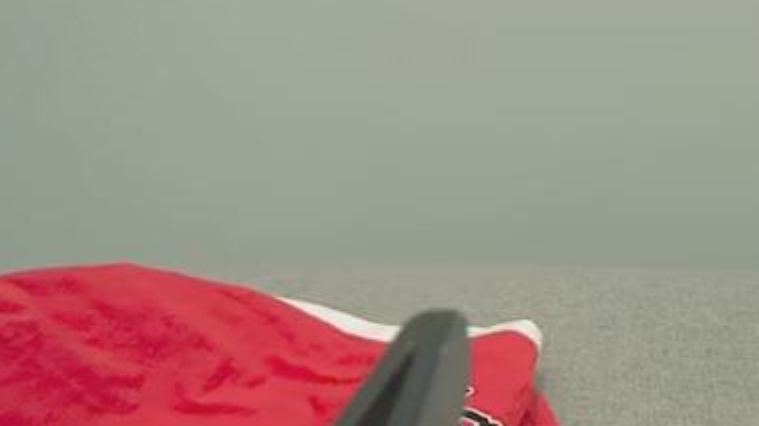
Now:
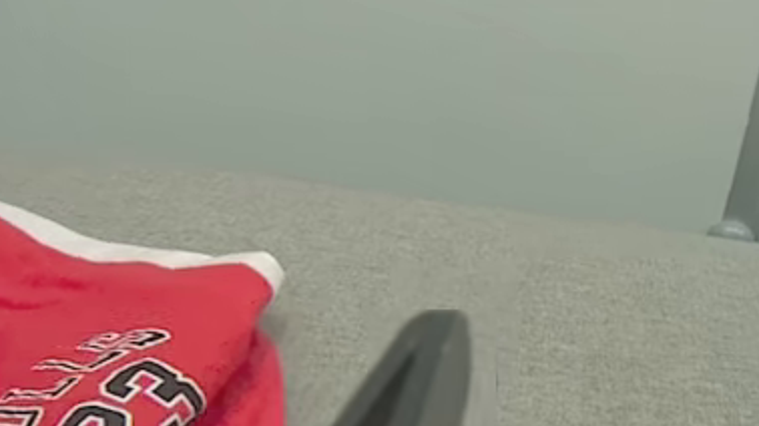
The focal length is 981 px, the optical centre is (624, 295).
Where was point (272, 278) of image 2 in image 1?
[535, 339]
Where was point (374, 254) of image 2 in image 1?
[598, 315]
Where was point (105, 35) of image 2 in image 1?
[312, 157]
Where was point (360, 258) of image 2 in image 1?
[588, 319]
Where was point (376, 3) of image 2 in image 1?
[541, 101]
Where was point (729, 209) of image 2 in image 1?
out of view
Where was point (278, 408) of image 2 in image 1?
out of view
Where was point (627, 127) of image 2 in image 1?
out of view
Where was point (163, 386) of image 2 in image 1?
out of view
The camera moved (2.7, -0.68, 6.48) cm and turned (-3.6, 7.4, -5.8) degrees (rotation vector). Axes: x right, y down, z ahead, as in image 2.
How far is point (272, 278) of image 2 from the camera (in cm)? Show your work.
In image 1: (535, 339)
Lens distortion: small
Without the rotation = (535, 339) rotated by (3.6, -7.4, 5.8) degrees = (404, 262)
Parallax in x = 404 - 272 = 132 px
Pixels from centre = 404 - 624 = -220 px
Depth = (focal length * move right - pixels from centre * move ahead) / parallax = (981 * 2.7 - (-220) * 6.48) / 132 = (2648.7 - (-1425.6)) / 132 = 4074.3 / 132 = 30.9 cm
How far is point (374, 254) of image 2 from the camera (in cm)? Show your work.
In image 1: (598, 315)
Lens distortion: small
Without the rotation = (598, 315) rotated by (3.6, -7.4, 5.8) degrees = (471, 244)
Parallax in x = 471 - 374 = 97 px
Pixels from centre = 471 - 624 = -153 px
Depth = (focal length * move right - pixels from centre * move ahead) / parallax = (981 * 2.7 - (-153) * 6.48) / 97 = (2648.7 - (-991.44)) / 97 = 3640.14 / 97 = 37.5 cm
